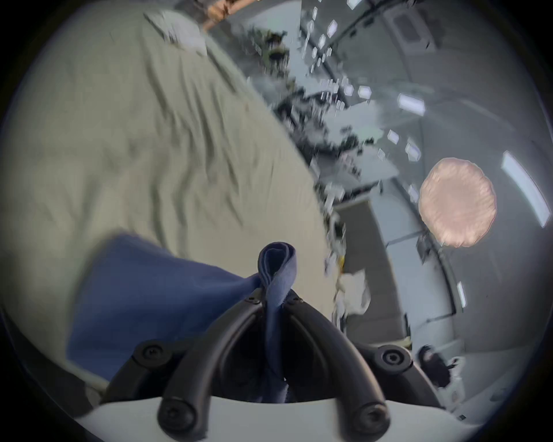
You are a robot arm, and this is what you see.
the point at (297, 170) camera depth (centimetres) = 84
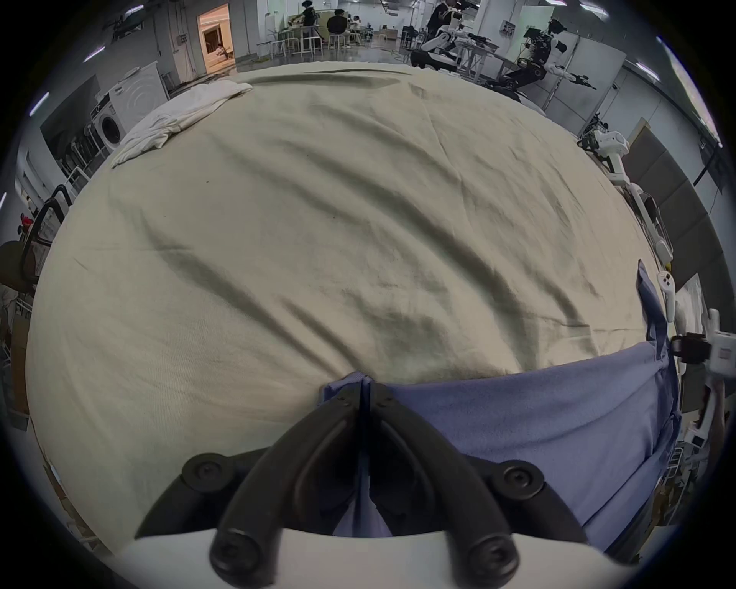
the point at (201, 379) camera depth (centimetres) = 8
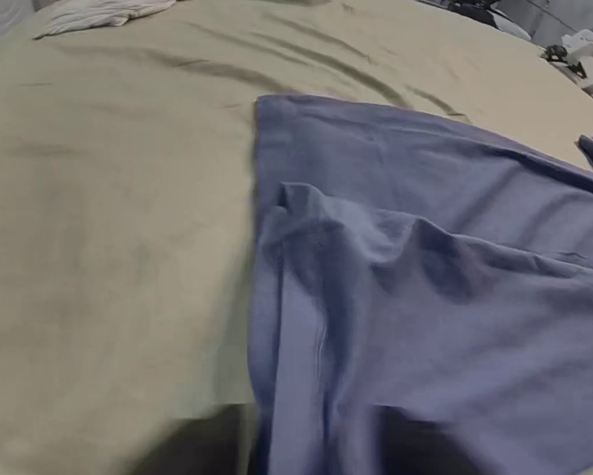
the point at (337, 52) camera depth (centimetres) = 38
